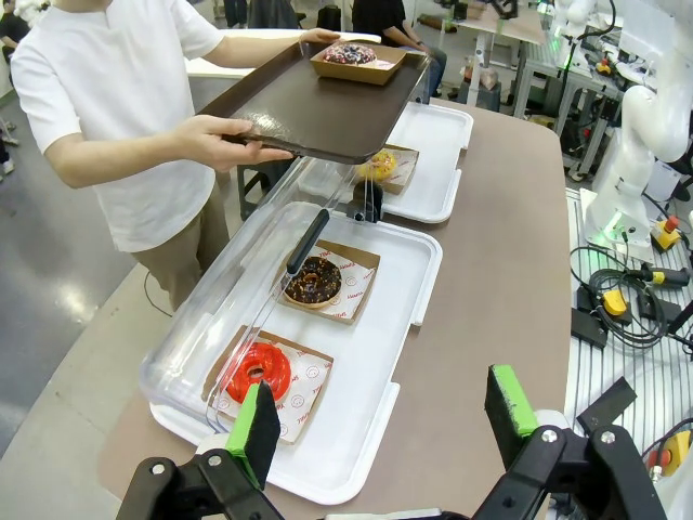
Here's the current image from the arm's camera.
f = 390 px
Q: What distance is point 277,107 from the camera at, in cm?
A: Estimated at 58.8 centimeters.
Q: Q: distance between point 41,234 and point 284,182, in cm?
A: Best guess: 210.1 centimeters.
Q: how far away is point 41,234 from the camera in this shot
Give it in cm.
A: Roughly 190.6 centimeters.
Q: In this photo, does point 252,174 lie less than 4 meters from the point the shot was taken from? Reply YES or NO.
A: YES.
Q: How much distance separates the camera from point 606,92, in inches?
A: About 69.3 inches.
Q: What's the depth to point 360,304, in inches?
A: It's 23.2 inches away.
